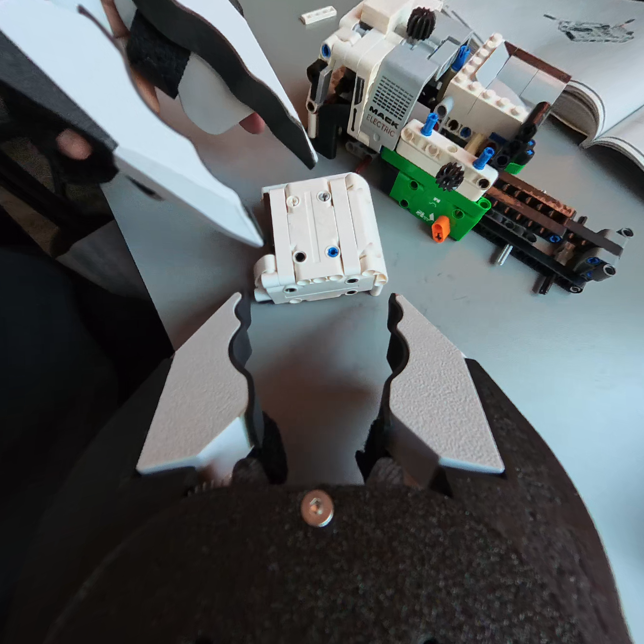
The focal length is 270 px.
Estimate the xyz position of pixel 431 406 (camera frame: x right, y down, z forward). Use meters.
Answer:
(0.030, 0.023, 0.073)

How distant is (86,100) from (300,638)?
0.147 m

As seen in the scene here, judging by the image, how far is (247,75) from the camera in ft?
0.402

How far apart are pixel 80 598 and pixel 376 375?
0.131 m

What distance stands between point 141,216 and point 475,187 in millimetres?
197

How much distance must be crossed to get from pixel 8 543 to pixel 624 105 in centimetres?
47.0

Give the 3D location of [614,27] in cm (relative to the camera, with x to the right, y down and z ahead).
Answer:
(25.6, -25.8, 23.6)

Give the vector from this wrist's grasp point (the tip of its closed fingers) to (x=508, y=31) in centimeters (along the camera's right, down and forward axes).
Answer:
(16.8, -24.4, 8.9)

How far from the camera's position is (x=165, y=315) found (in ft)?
0.501

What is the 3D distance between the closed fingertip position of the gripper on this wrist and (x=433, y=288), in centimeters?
7.3

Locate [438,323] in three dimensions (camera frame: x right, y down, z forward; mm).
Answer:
(71, 1, 164)

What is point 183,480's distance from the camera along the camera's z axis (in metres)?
0.057

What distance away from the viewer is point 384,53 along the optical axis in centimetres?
13.3

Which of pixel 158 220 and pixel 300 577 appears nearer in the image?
pixel 300 577

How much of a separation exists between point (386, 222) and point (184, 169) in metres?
0.123

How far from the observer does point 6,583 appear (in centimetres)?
11.9

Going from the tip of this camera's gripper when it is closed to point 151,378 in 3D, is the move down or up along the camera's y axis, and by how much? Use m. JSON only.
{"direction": "down", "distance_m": 0.032}

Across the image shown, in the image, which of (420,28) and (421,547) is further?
(420,28)

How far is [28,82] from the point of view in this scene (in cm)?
8.1

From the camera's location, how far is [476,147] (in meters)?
0.143

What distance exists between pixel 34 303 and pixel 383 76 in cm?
25.2

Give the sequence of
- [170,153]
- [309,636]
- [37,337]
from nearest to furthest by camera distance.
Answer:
[309,636] → [170,153] → [37,337]

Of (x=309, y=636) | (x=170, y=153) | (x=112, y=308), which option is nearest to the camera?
(x=309, y=636)

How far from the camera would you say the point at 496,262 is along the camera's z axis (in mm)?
175

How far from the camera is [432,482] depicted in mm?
64

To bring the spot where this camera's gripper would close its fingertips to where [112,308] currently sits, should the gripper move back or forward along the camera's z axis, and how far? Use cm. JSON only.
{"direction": "forward", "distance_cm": 8.2}

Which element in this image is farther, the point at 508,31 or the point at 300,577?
the point at 508,31
